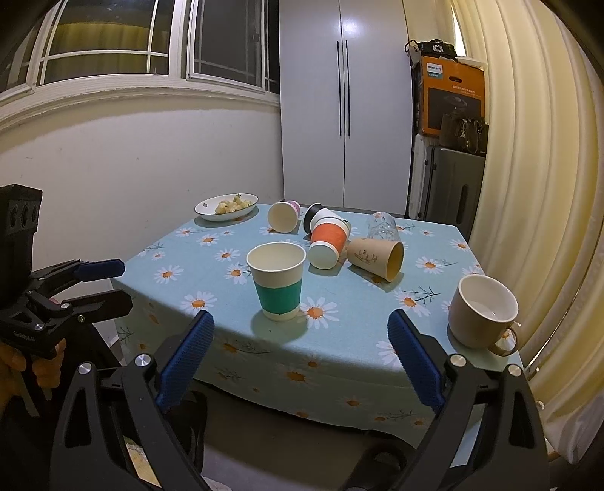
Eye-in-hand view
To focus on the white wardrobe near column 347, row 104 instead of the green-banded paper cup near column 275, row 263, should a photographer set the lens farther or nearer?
farther
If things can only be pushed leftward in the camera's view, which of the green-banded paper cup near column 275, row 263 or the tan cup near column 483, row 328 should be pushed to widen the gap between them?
the green-banded paper cup
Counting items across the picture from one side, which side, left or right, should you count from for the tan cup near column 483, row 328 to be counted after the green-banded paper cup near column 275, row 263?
left
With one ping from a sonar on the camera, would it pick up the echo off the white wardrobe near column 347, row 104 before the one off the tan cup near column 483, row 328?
no
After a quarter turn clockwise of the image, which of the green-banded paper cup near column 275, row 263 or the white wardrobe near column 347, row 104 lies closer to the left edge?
the green-banded paper cup
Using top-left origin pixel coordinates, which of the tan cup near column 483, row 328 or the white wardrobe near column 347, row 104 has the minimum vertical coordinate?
the white wardrobe
